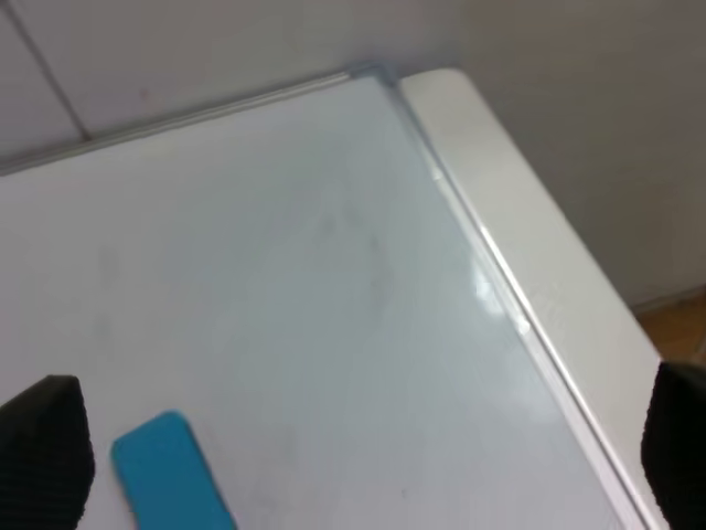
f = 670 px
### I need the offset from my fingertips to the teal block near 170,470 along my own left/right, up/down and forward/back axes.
Travel 11.0 cm left, 20.7 cm down and 24.5 cm forward.

